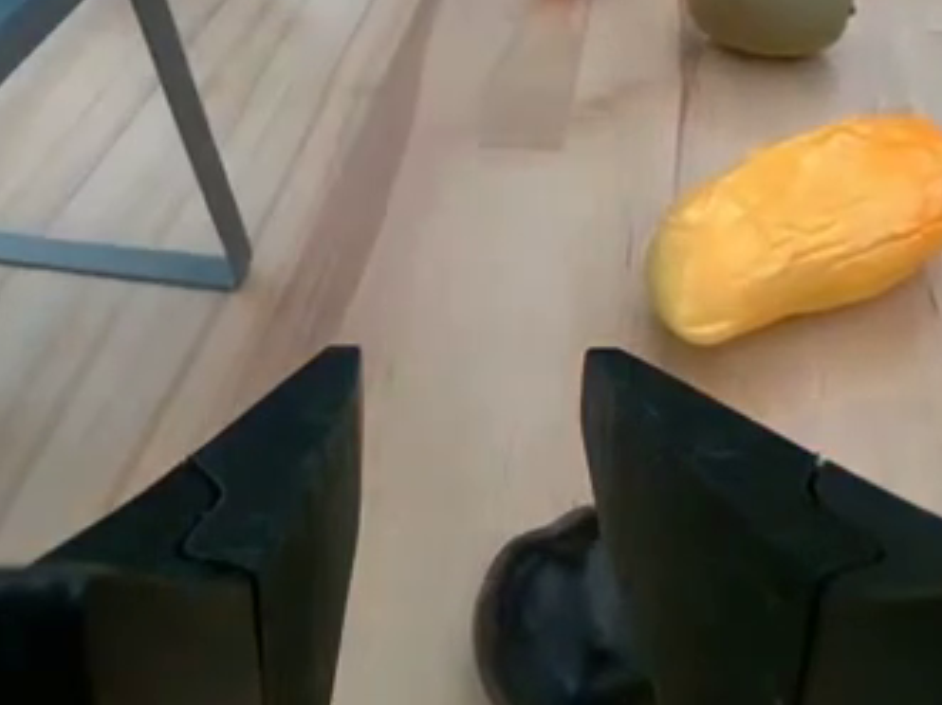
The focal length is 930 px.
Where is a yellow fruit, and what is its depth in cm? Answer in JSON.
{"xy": [838, 208], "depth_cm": 28.6}
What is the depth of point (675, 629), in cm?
8.1
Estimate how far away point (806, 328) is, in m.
0.310
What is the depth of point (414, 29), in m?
0.482
